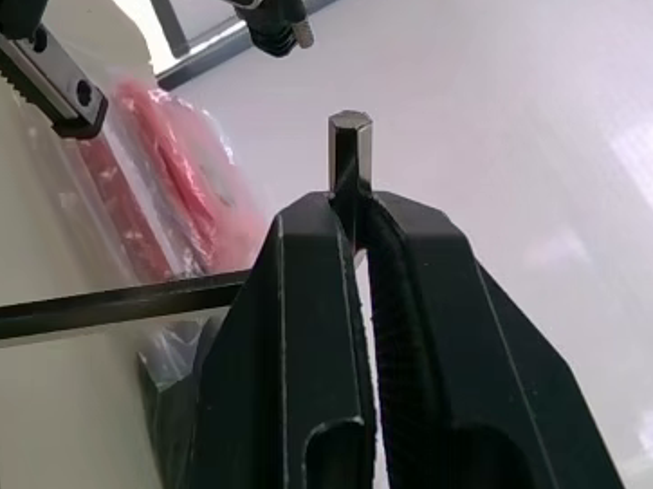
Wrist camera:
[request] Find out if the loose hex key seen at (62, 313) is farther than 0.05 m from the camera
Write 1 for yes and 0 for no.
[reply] 1
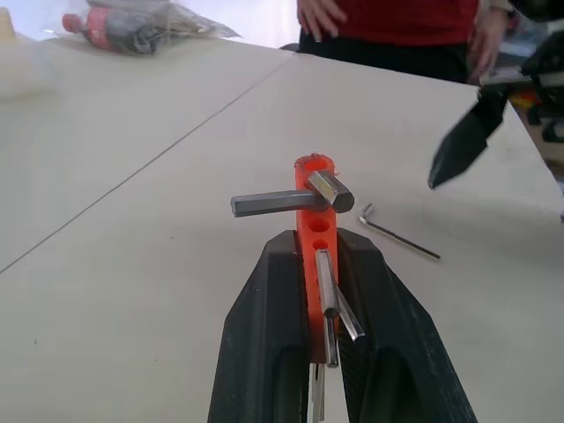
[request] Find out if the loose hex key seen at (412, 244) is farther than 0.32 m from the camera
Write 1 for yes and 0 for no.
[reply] 0
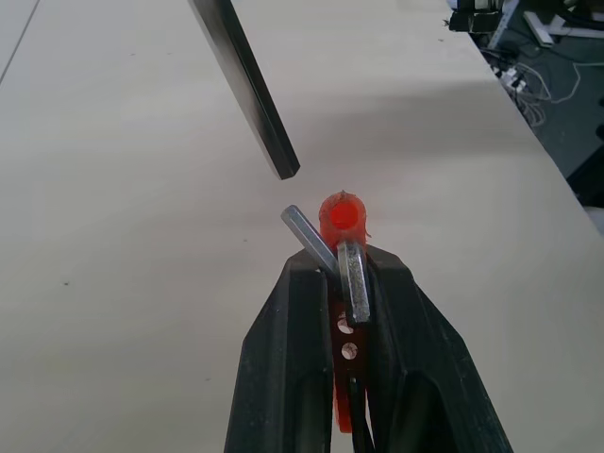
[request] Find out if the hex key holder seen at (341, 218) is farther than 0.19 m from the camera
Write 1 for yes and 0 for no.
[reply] 0
